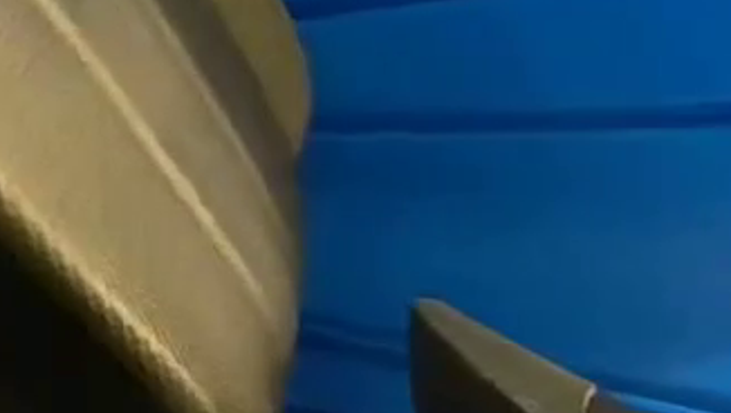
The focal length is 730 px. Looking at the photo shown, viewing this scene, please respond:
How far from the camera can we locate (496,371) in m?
0.09

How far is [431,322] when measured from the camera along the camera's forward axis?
0.332ft

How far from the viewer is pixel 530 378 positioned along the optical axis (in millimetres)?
83

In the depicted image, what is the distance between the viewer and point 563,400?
0.08 metres
